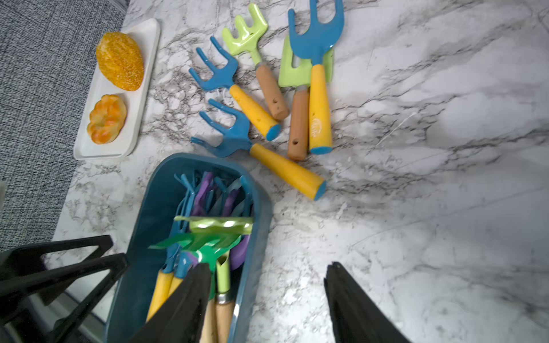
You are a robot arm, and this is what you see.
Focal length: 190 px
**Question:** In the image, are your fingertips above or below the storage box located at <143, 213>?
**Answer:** below

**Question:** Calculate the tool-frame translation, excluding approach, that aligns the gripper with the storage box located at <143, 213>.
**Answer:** left: 155 mm, down: 67 mm

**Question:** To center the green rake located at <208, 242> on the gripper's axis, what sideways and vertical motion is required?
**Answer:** left: 59 mm, down: 60 mm

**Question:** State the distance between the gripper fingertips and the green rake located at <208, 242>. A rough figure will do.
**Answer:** 113 mm

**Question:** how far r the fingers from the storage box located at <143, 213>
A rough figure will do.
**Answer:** 210 mm

